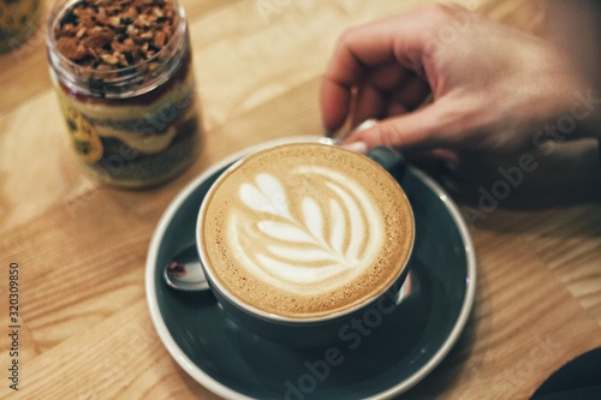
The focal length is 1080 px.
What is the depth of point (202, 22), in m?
0.631
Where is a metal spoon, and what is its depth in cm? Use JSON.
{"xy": [185, 272], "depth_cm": 49.6}
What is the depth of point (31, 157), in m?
0.571
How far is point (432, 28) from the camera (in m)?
0.544
